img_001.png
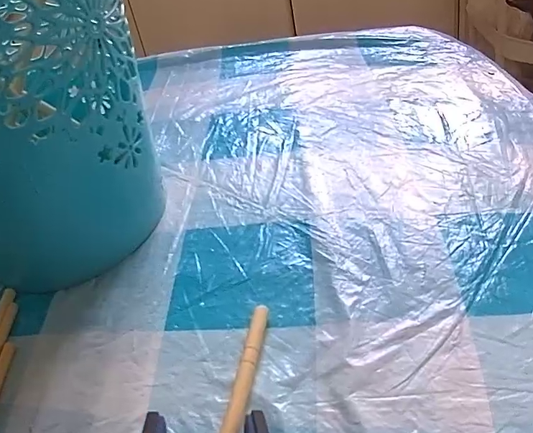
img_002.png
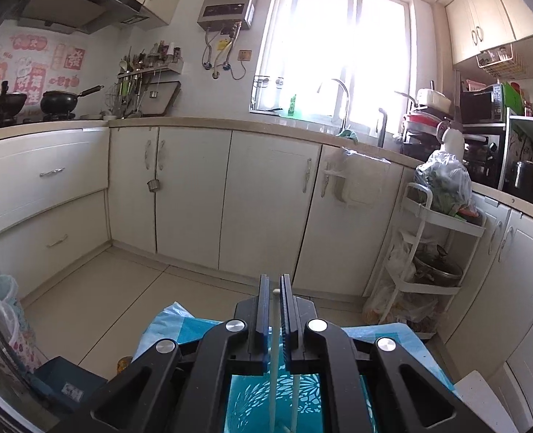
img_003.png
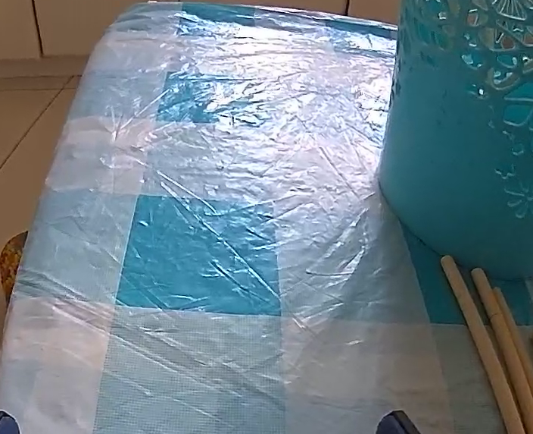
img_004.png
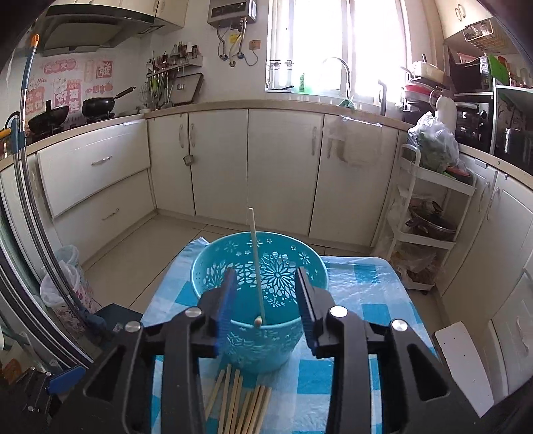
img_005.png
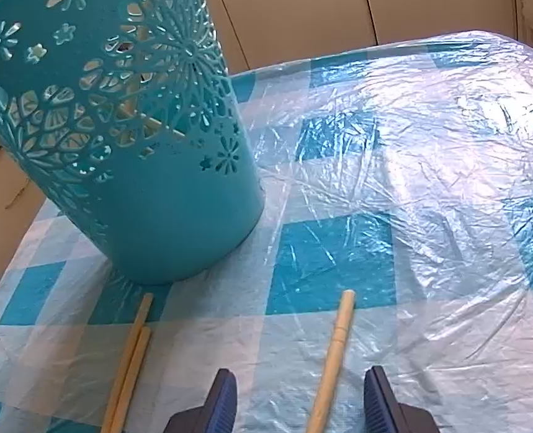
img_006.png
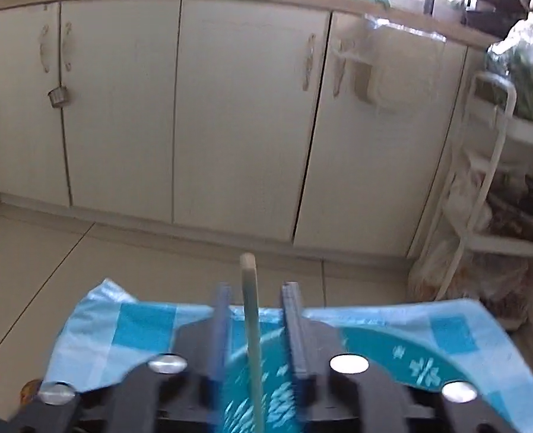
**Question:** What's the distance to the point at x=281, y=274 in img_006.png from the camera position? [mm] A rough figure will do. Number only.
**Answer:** 1078

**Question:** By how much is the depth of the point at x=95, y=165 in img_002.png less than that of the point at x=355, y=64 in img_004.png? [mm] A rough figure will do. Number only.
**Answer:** 169

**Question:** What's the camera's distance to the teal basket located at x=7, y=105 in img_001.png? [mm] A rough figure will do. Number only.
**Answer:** 122

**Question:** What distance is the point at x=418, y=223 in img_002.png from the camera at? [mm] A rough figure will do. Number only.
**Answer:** 704

